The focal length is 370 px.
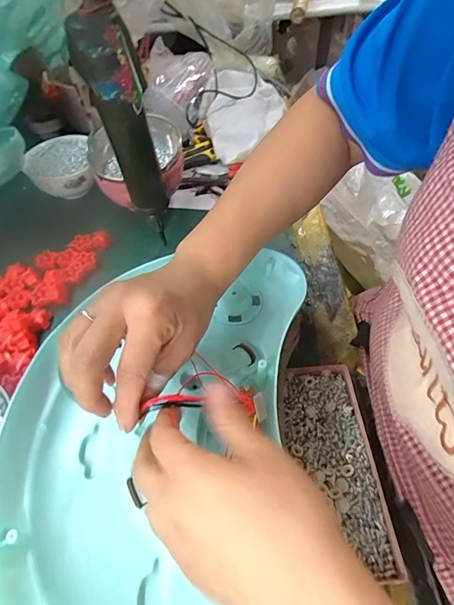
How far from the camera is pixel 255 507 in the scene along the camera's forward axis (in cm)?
16.1

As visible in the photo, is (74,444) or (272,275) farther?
(272,275)

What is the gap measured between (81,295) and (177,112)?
0.318 meters

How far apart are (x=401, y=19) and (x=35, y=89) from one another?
0.536m

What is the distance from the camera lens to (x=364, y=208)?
0.884 meters

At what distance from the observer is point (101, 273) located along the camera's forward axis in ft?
1.465

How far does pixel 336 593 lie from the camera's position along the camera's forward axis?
0.469 feet

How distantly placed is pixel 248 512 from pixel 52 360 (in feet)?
0.689

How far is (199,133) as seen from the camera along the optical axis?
24.08 inches

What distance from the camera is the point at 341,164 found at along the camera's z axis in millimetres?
333

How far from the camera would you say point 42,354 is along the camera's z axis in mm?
294

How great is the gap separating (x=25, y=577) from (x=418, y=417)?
25.4cm

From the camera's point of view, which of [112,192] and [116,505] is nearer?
[116,505]

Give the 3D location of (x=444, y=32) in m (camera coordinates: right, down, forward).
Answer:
(0.125, -0.156, 0.214)

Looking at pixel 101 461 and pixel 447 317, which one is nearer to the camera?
pixel 447 317

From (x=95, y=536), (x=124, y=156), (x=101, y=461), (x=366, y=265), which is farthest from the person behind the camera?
(x=366, y=265)

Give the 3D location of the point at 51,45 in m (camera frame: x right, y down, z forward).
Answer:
(-0.263, -0.385, 0.542)

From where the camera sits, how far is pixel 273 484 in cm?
16.8

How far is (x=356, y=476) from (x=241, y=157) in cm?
45.0

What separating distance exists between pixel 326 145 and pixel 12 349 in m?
0.354

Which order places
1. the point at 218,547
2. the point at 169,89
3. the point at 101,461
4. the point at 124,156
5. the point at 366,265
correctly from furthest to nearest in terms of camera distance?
the point at 366,265 → the point at 169,89 → the point at 124,156 → the point at 101,461 → the point at 218,547

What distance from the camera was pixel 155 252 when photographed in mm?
471

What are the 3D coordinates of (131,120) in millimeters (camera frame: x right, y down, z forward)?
(-84, -161, 322)
